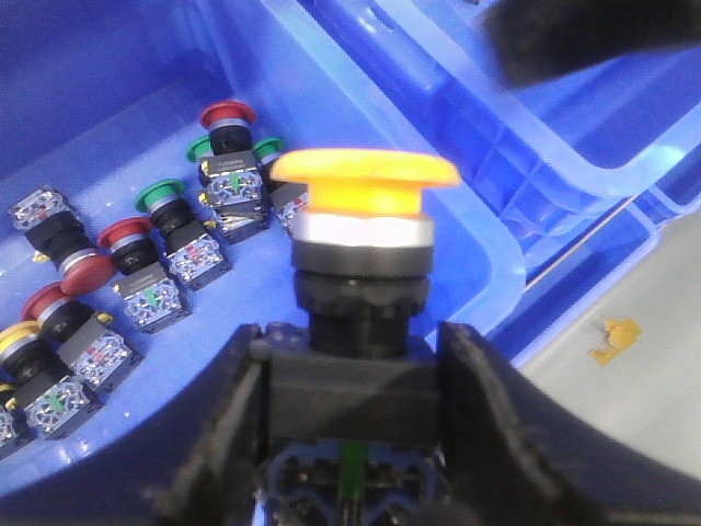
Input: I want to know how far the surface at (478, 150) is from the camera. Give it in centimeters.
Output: 31.6 cm
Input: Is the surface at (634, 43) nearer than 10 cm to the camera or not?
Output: no
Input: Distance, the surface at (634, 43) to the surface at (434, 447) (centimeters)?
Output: 14.1 cm
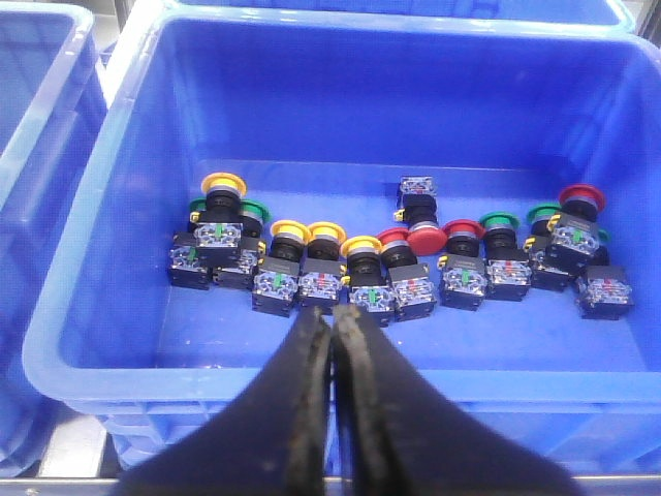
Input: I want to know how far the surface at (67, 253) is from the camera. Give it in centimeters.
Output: 26.6 cm
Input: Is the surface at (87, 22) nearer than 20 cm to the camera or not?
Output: no
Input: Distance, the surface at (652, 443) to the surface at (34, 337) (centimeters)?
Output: 35.1 cm
